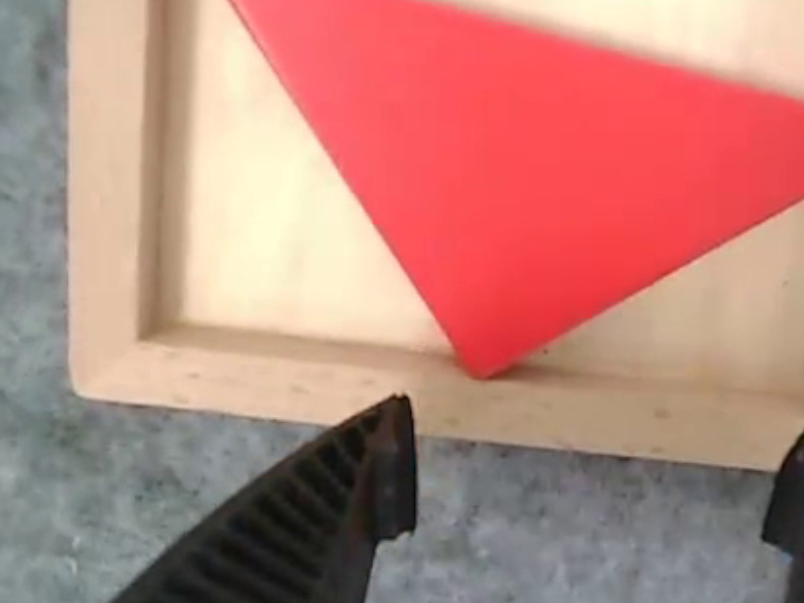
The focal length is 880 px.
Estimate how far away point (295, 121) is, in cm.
12.5
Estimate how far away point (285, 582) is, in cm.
9.0
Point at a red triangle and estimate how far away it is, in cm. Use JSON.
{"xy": [525, 190], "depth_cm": 12.3}
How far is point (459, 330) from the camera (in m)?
0.127
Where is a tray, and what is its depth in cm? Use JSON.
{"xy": [116, 112], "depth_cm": 11.8}
